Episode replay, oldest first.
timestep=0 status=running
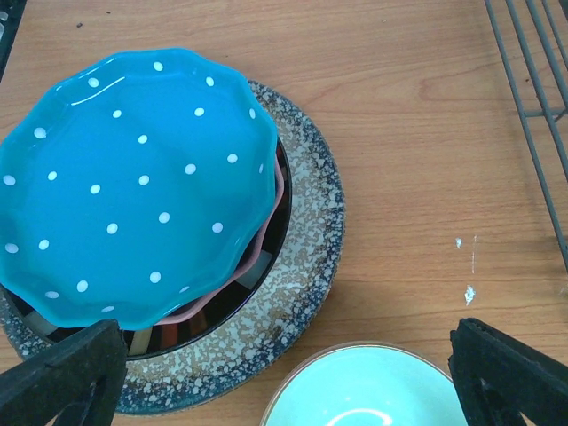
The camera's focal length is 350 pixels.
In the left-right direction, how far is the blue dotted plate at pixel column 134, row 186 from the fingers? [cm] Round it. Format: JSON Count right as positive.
{"right_cm": -10}
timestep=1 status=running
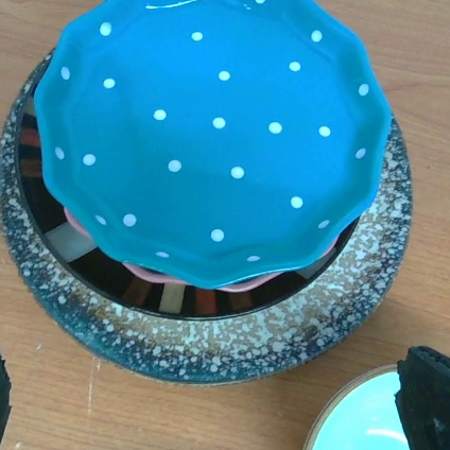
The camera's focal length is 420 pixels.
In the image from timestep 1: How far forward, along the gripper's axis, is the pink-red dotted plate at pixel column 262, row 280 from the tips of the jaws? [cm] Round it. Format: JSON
{"result_cm": 12}
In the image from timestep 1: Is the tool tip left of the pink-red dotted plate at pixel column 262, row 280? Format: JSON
{"result": true}
